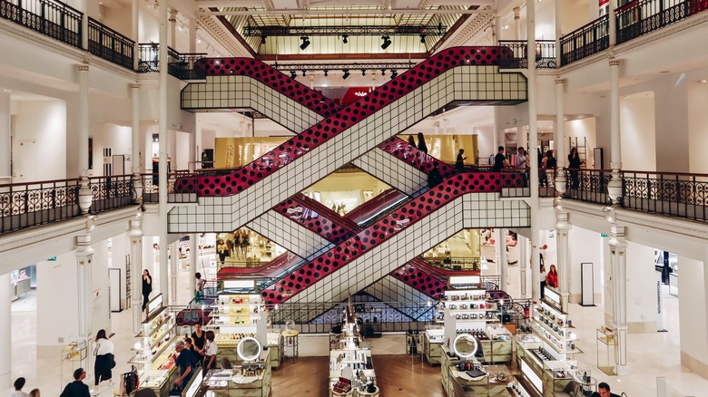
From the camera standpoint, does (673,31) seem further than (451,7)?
No

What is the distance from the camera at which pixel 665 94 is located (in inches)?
474

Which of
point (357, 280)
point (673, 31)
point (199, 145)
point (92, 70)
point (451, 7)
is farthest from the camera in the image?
point (199, 145)

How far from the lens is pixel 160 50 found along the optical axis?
13.2m

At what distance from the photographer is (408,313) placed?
1419 centimetres

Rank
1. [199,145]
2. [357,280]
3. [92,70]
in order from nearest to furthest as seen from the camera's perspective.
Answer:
[92,70]
[357,280]
[199,145]

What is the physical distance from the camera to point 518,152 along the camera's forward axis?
14656mm

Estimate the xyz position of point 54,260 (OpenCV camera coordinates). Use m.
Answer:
(-7.59, 1.58, 12.81)

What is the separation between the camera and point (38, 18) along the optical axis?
10016 mm

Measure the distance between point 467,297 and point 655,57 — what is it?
21.2 ft

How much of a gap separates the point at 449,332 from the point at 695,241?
17.0ft

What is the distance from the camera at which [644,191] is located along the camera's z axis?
1112 cm

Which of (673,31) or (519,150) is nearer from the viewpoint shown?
(673,31)

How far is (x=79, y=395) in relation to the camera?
8172 mm

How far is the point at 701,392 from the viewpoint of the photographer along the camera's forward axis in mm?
10078

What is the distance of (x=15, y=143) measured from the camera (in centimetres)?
1337

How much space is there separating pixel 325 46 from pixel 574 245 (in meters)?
15.8

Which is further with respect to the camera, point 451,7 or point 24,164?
point 451,7

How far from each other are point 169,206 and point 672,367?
42.8 feet

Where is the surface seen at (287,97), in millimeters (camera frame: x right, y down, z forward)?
(-1988, -3015, 15047)

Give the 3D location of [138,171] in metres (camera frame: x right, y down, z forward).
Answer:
(-5.66, -0.70, 13.27)

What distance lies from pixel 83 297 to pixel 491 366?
8.49 metres

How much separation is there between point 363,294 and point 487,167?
611cm
